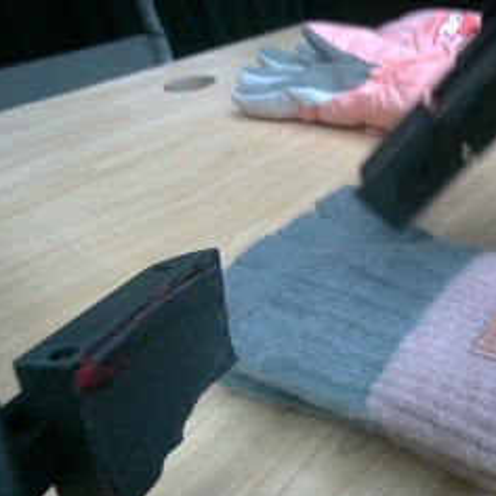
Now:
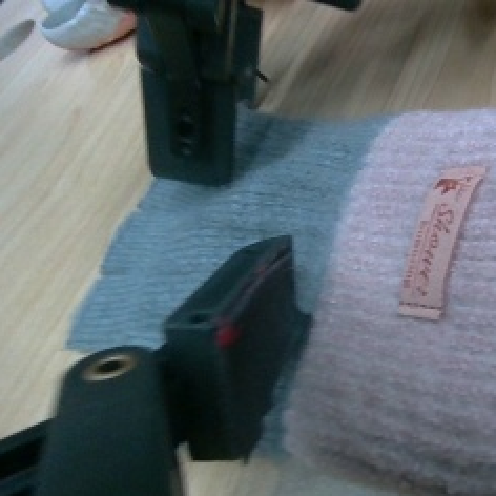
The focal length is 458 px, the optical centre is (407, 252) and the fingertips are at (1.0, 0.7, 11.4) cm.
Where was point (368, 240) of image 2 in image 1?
[460, 309]
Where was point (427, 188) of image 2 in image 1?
out of view
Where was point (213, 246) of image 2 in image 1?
[342, 276]
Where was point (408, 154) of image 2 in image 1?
out of view
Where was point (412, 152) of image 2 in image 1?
out of view
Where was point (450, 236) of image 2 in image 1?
out of view
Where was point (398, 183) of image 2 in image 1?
[487, 286]
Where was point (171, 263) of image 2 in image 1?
[303, 274]
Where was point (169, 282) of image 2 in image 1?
[296, 286]
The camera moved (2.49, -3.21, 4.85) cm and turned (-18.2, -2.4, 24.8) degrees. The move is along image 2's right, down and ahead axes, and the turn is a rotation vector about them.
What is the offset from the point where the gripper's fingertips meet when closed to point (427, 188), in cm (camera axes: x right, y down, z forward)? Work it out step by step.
In image 1: out of view, so can't triangulate
Depth ≈ 10.1 cm
Right of the camera = (x - centre x) * depth / focal length = (427 - 407) * 10.1 / 458 = 0.4 cm
Down from the camera = (y - centre y) * depth / focal length = (188 - 252) * 10.1 / 458 = -1.4 cm
From the fingertips = (right, down, depth) - fingertips = (0.4, -1.4, 10.1) - (1.0, 0.7, 11.4) = (-0.6, -2.1, -1.3) cm
Is that point where the fingertips would close? no
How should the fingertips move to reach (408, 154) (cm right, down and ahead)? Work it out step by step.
In image 1: out of view, so can't triangulate
Depth ≈ 11.2 cm
Right of the camera = (x - centre x) * depth / focal length = (408 - 407) * 11.2 / 458 = 0.0 cm
Down from the camera = (y - centre y) * depth / focal length = (154 - 252) * 11.2 / 458 = -2.4 cm
From the fingertips = (right, down, depth) - fingertips = (0.0, -2.4, 11.2) - (1.0, 0.7, 11.4) = (-1.0, -3.1, -0.2) cm
Is that point where the fingertips would close? no
